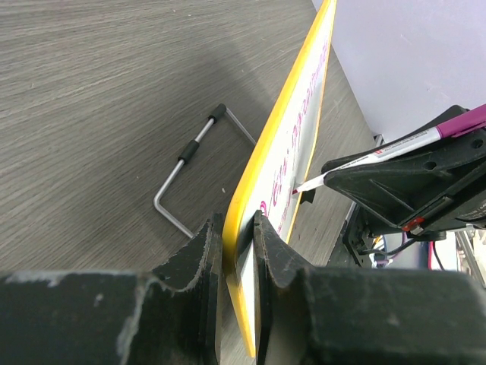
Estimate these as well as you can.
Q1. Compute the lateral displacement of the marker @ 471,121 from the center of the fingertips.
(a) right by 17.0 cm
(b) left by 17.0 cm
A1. a

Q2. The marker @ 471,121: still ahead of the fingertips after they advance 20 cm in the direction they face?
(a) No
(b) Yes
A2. a

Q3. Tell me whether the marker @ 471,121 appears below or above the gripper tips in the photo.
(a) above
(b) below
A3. a

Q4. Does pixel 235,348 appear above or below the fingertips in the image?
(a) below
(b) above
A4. a

